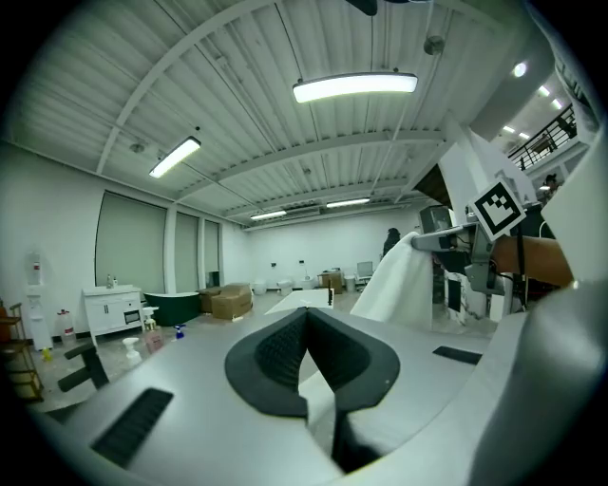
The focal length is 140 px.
Query: How much further away from here is point (301, 204) than point (259, 178)?
Result: 1.75 m
Query: what is the distance from camera to point (217, 285) minus the distance to point (227, 184)
Result: 1.38 m
Query: Report the point-to-point distance between point (217, 285) and point (301, 204).
Result: 3.96 m
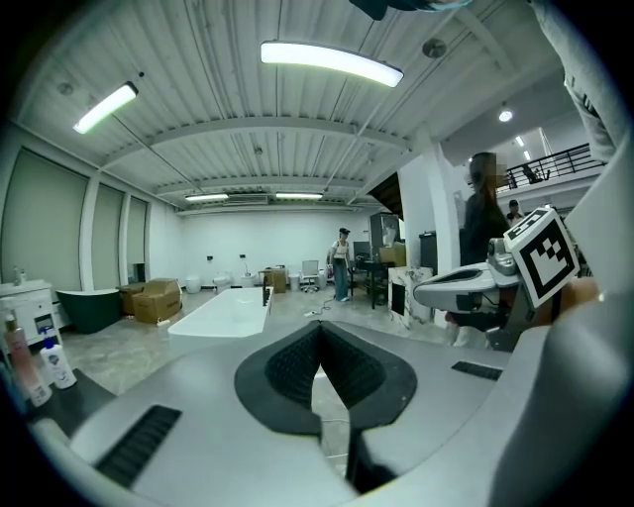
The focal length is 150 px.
Query: How much further away from here is point (281, 277) than point (238, 153)?
Result: 1.94 m
Query: what is the distance from camera to point (205, 231) minus the distance to point (198, 155)
Result: 2.30 m
Query: Report the point-to-point distance between point (281, 277) and point (276, 153).
Result: 3.14 m
